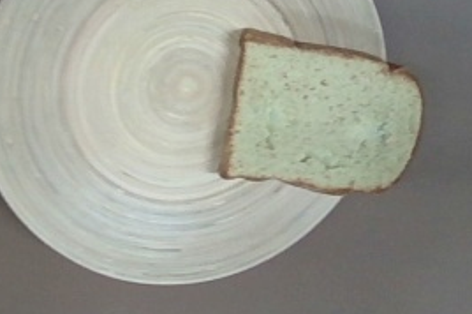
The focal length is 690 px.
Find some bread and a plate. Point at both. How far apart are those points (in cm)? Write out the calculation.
Bread: at (323, 115), depth ≈ 51.0 cm
Plate: at (108, 50), depth ≈ 49.9 cm
Offset in the image plane ≈ 16.6 cm
Depth offset = 51.0 - 49.9 = 1.1 cm
Straight-line distance = √(offset in the image plane² + depth offset²) = √(16.6² + 1.1²) = 16.6 cm
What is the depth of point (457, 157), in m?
0.603
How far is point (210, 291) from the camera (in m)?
0.597
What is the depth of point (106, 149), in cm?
52.1
